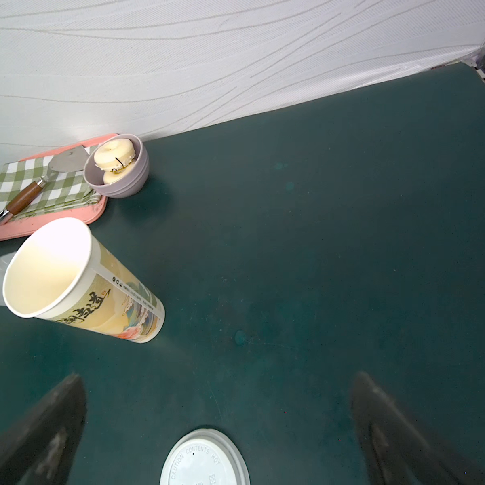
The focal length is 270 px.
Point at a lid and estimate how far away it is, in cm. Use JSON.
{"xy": [206, 460], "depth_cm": 27.4}
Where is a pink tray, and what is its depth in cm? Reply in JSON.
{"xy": [20, 228], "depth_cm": 56.0}
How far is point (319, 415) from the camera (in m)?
0.273
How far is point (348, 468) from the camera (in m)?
0.248
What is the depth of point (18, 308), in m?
0.228
